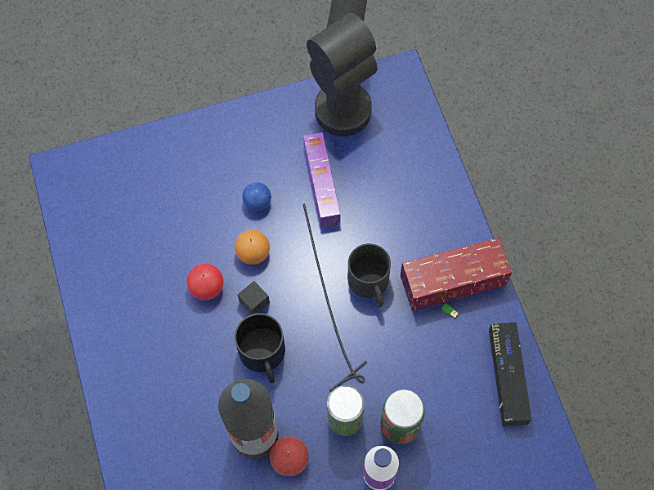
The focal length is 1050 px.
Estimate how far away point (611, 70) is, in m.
3.17
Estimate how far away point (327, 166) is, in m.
2.12
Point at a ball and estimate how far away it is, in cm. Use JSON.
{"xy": [257, 196], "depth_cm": 208.6}
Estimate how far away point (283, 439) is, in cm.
189.8
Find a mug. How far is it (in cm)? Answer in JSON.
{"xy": [260, 343], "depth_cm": 202.2}
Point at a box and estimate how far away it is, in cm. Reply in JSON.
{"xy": [455, 273], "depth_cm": 200.4}
